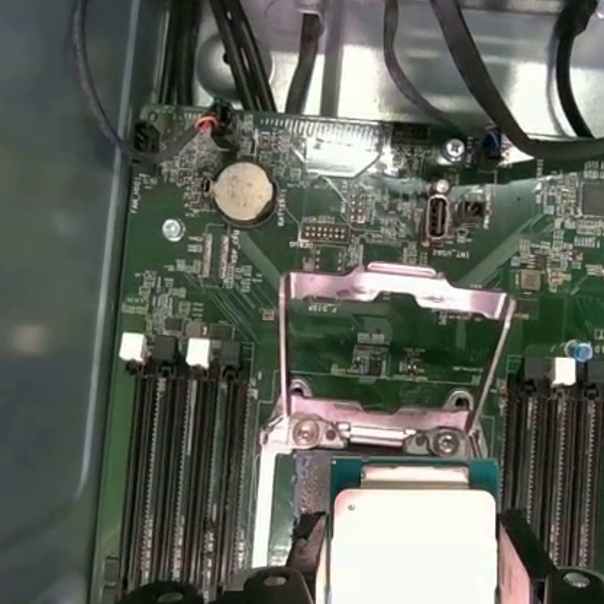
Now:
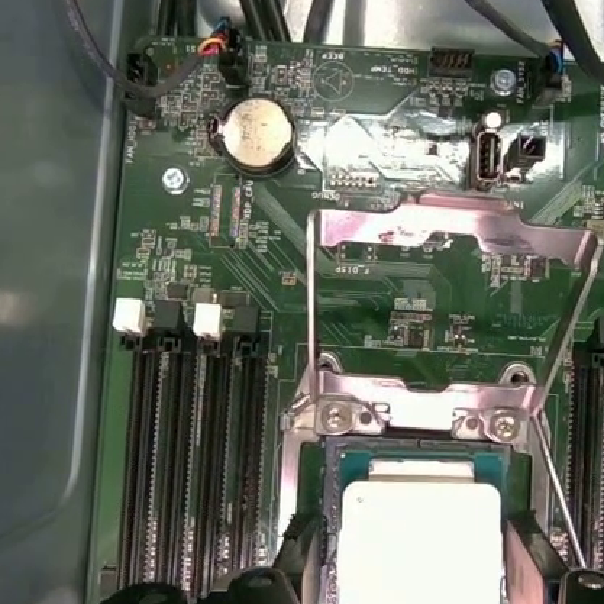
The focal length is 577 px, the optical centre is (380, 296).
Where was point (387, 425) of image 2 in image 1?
[348, 440]
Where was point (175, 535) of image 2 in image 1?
[168, 530]
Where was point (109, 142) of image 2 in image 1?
[117, 196]
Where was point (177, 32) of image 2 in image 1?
[176, 99]
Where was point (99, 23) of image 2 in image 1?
[111, 102]
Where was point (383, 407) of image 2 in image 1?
[345, 426]
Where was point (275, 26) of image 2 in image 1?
[262, 94]
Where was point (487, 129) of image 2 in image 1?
[436, 194]
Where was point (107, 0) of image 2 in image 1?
[118, 78]
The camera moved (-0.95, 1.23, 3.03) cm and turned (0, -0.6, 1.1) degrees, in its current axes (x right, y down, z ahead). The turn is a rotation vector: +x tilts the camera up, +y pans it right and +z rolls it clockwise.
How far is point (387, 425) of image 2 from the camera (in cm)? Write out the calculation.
Match in image 1: (348, 440)
Lens distortion: small
Corrected for the turn = (348, 440) rotated by (0, 0.6, -1.1) degrees = (357, 440)
Parallax in x = 357 - 387 = -30 px
Pixels from centre = 357 - 380 = -23 px
Depth = (focal length * move right - pixels from centre * move ahead) / parallax = (577 * (-0.95) - (-23) * 3.03) / (-30) = (-548.15 - (-69.69)) / (-30) = -478.46 / (-30) = 15.9 cm
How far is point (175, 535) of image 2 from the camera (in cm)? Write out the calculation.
Match in image 1: (168, 530)
Lens distortion: small
Corrected for the turn = (168, 530) rotated by (0, 0.6, -1.1) degrees = (179, 533)
Parallax in x = 179 - 175 = 4 px, too small to triangulate
Depth by eye ≈ 15.9 cm
